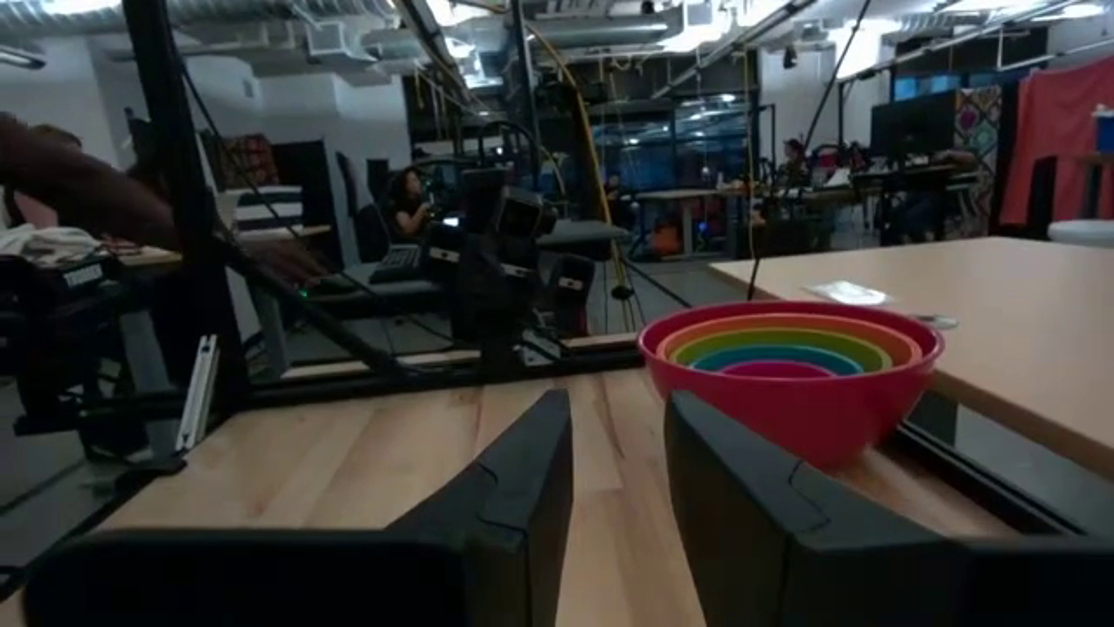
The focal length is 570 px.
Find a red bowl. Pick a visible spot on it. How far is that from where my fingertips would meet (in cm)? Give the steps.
Where the fingertips would meet: at (615, 412), depth: about 10.9 cm
Red bowl: at (825, 418), depth: about 42.5 cm
Forward = object depth - fingertip depth = 42.5 - 10.9 = 31.6 cm
Right of the fingertips: about 19.0 cm
Down from the fingertips: about 5.9 cm
Total distance = sqrt(forward^2 + right^2 + down^2) = sqrt(31.6^2 + 19.0^2 + 5.9^2) = 37.3 cm
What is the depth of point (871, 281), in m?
1.004
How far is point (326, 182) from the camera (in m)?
4.407
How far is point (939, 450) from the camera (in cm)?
46.4
